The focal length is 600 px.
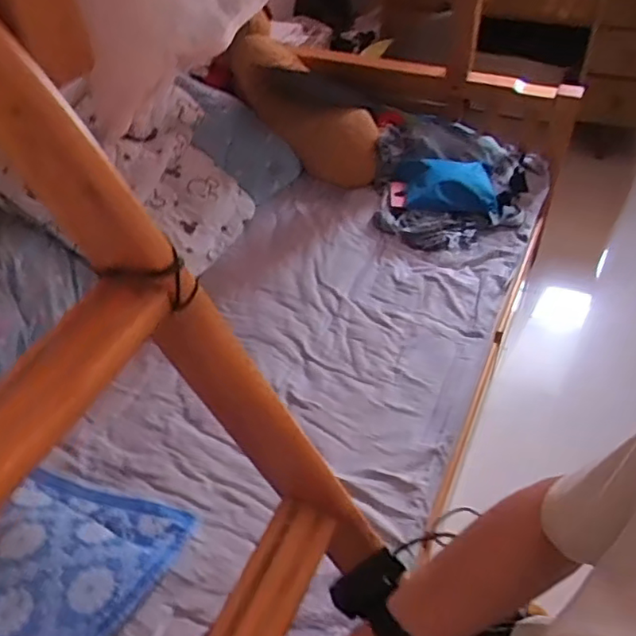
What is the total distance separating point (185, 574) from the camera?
1122 mm

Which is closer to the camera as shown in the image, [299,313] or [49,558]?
[49,558]

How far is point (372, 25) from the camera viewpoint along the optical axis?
8.363ft

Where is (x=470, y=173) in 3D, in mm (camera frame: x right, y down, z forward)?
(470, -445, 1856)

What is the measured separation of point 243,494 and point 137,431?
1.008 ft

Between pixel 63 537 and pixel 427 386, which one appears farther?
pixel 427 386

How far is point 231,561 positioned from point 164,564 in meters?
0.124

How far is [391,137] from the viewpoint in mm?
1961

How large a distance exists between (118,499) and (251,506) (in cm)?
27.2

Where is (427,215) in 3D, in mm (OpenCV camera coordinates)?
(326, -307, 1795)

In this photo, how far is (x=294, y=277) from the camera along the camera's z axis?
1713mm

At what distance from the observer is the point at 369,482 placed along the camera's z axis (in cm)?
126.7

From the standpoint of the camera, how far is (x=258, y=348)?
1.518 meters

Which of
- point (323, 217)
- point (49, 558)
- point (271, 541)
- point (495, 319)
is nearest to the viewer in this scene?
point (271, 541)

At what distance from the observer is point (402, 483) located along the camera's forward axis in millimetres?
1264

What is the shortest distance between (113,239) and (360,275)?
1246 mm

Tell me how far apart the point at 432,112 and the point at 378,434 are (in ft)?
4.104

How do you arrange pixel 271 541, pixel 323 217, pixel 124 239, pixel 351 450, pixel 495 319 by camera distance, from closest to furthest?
1. pixel 124 239
2. pixel 271 541
3. pixel 351 450
4. pixel 495 319
5. pixel 323 217

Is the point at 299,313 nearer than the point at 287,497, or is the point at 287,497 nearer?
the point at 287,497

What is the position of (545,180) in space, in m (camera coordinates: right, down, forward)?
(0.720, -0.434, 1.901)

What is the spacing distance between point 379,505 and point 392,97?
139.3 centimetres

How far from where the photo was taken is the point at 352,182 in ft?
6.702

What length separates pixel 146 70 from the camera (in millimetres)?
573
